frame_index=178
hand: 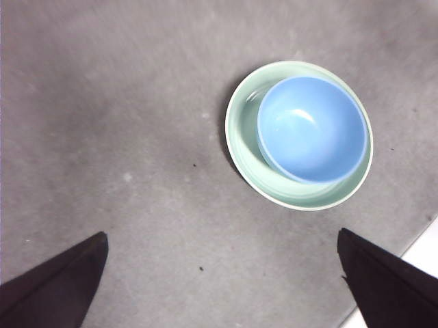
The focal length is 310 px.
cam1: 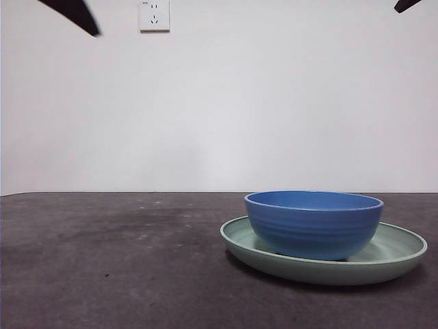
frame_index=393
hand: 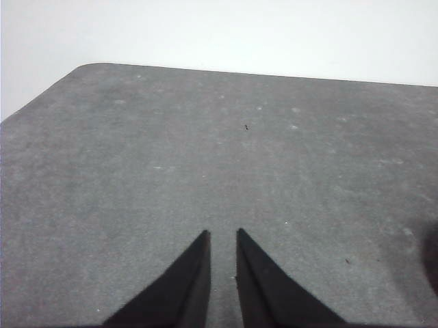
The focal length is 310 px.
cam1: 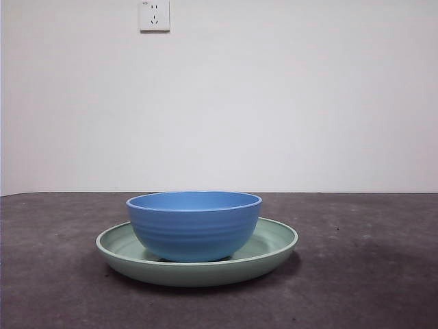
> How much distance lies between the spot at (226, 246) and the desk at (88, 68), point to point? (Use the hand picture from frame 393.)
54.9 centimeters
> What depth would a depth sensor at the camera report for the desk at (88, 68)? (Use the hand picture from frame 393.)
65.5 centimeters
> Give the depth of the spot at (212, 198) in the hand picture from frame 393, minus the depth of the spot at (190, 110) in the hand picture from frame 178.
-7.8 centimeters
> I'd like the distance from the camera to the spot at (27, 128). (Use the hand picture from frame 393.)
42.5 centimeters
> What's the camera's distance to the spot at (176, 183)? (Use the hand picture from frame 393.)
34.5 centimeters
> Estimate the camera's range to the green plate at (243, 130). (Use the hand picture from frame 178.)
40.5 centimeters
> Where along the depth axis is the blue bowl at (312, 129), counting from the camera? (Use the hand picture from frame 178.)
42.7 centimeters
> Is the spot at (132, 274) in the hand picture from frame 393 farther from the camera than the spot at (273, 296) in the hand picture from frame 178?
no
